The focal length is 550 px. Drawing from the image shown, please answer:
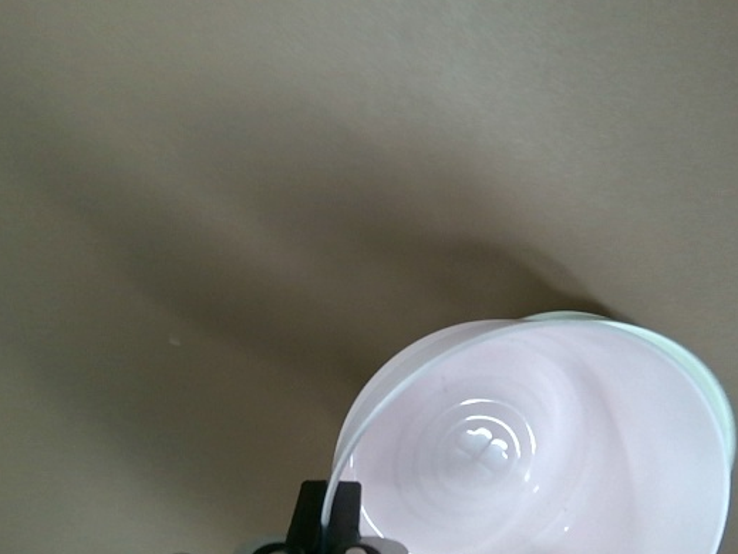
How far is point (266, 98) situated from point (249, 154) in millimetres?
26

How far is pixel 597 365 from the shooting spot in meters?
0.178

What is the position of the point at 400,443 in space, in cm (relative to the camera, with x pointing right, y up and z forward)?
(1.1, -5.8, 18.8)

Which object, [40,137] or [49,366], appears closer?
[40,137]

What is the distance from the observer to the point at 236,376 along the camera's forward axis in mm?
289

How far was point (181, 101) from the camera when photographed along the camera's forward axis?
253 mm

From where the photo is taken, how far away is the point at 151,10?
244mm

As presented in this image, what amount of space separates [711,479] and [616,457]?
0.029 metres

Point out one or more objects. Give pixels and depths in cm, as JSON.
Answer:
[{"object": "pink bowl", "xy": [545, 484], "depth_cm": 19.2}]

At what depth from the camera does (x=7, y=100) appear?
0.261m

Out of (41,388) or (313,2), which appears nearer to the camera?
(313,2)

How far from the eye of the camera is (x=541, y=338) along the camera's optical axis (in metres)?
0.183

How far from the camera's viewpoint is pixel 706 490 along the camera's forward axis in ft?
0.522

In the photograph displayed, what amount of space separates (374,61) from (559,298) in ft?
0.445

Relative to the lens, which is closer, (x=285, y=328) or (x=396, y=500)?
(x=396, y=500)

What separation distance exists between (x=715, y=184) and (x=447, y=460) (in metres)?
0.167

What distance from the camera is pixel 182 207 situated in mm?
267

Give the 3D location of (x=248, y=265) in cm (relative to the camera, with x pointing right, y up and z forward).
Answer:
(-5.9, 0.5, 27.1)
